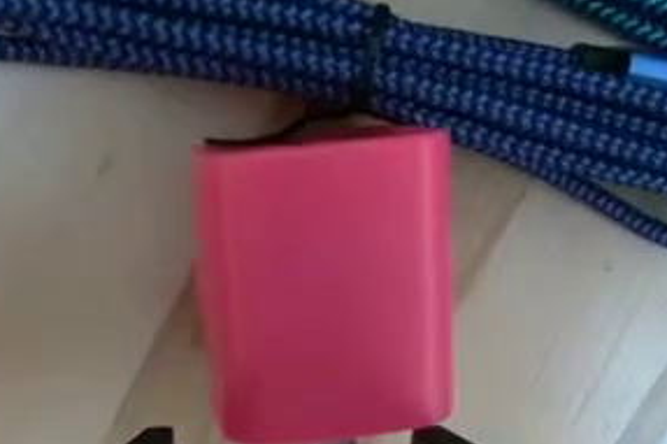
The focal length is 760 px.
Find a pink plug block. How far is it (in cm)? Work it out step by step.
Position in the image: (324, 210)
Edge pixels: (322, 139), (328, 441)
Size in the image = √((328 - 322)² + (441 - 139)²) = 302 px
True size ≈ 3.9 cm
Distance from the camera = focal length × true size / size in the image = 760 × 3.9 / 302 = 9.8 cm
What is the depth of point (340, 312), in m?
0.097
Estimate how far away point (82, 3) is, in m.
0.099
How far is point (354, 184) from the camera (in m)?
0.093
